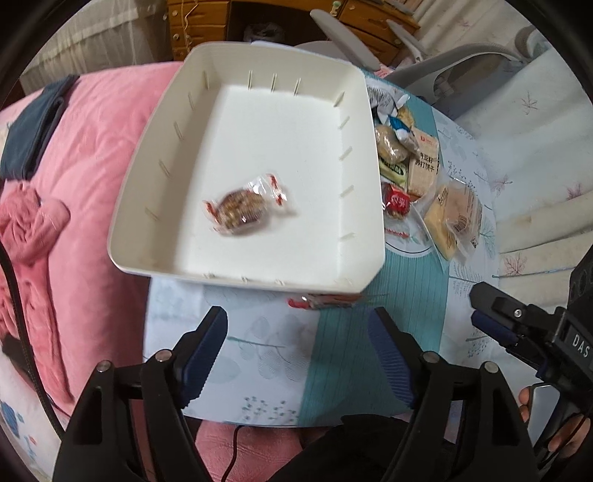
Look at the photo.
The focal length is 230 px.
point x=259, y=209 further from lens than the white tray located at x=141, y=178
Yes.
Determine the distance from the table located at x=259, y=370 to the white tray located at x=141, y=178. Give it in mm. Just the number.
243
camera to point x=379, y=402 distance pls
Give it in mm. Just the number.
263
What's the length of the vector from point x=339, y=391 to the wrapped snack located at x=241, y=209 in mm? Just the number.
254
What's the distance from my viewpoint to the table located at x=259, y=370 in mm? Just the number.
236
